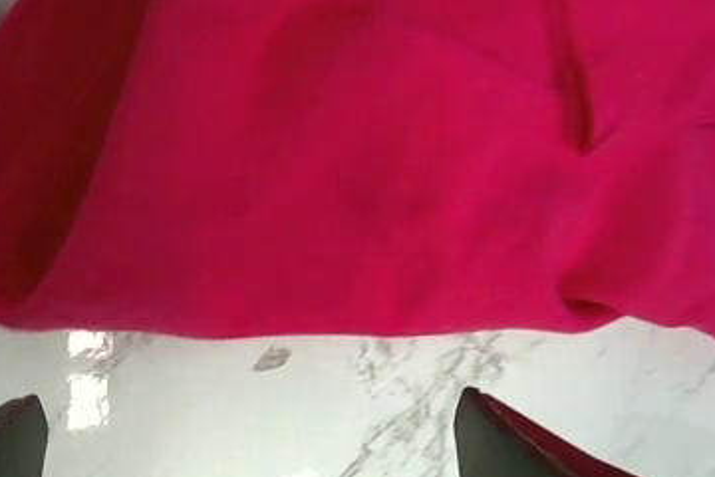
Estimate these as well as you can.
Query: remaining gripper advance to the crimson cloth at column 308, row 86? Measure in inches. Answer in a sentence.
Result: Along the gripper's pointing direction, the crimson cloth lies ahead of the fingertips by 2.8 in.
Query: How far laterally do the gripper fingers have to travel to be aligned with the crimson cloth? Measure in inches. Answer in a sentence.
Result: To be in line with the crimson cloth, the fingertips should slide 0.5 in right.
